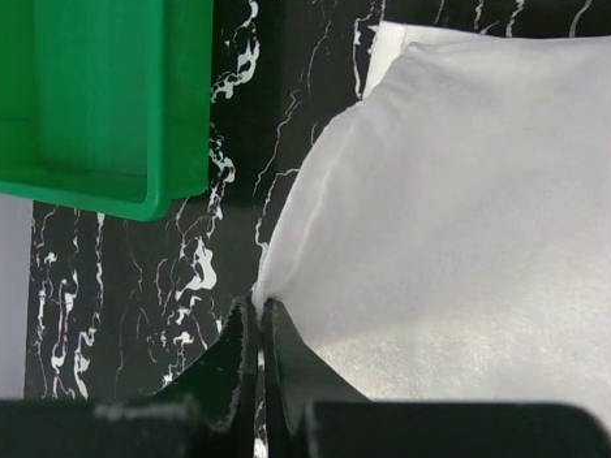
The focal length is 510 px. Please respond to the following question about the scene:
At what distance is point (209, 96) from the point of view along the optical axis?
350 mm

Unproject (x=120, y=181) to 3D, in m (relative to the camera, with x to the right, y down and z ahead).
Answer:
(-0.150, -0.039, 0.405)

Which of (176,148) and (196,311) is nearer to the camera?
(176,148)

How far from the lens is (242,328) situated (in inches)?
4.61

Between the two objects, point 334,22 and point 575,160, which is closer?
point 575,160

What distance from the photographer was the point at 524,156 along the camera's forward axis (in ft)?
0.813

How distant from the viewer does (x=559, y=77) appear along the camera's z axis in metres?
0.237

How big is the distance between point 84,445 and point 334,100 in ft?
0.957

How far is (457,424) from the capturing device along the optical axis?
0.111 feet

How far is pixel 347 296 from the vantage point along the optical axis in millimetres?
273

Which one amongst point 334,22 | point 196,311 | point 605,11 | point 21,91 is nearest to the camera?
point 605,11

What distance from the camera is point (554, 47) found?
23.9 centimetres

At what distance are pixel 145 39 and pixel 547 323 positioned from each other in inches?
12.93

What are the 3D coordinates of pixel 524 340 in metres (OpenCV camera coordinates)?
(0.104, 0.054, 0.250)

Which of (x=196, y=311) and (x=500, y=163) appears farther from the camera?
(x=196, y=311)

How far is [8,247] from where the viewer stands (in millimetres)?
525

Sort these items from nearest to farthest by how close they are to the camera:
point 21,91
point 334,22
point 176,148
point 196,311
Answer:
point 334,22, point 176,148, point 196,311, point 21,91

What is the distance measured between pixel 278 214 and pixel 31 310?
0.343 m

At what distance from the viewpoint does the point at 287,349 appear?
0.104 m

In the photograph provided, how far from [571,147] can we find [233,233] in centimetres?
21.2

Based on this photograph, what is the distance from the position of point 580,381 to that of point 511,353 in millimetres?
31

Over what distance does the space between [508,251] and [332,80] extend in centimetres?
13.9

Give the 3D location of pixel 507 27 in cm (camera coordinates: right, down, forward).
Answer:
(9.6, -9.6, 25.4)
